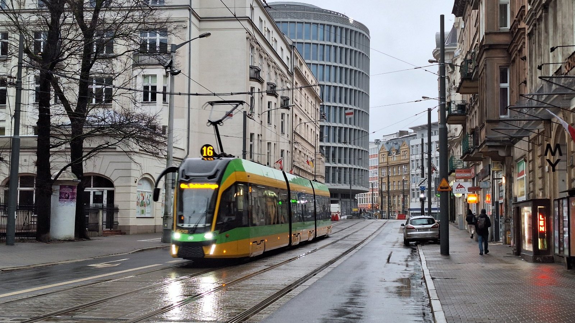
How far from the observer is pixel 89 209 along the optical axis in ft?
115

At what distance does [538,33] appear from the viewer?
75.7 feet

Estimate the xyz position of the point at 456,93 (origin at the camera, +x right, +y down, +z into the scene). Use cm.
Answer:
(1606, -642, 6694)

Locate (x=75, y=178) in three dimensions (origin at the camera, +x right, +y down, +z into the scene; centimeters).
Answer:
(-906, 73, 3020)

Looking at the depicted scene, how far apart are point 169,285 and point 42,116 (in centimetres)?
1630

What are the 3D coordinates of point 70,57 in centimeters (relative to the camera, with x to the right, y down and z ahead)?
(-884, -426, 2884)

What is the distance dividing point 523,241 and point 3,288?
1614 cm

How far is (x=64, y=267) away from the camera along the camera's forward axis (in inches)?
777

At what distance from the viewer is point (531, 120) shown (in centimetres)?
2134

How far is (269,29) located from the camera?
213ft

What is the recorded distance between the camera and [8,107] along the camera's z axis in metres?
48.1

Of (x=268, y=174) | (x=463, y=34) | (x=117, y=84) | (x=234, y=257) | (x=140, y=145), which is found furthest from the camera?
(x=463, y=34)

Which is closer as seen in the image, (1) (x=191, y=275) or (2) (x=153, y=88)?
(1) (x=191, y=275)

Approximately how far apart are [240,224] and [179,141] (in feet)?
104

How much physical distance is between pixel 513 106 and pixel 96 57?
17082 mm

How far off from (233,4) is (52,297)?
1785 inches

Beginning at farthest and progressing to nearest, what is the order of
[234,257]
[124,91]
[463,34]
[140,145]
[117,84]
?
1. [463,34]
2. [117,84]
3. [124,91]
4. [140,145]
5. [234,257]

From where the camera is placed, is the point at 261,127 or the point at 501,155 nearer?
the point at 501,155

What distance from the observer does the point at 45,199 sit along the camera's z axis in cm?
2814

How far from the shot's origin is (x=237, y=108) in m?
55.5

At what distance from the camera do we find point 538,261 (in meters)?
21.4

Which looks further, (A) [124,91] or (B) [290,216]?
(A) [124,91]

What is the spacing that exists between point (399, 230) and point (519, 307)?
41060 mm
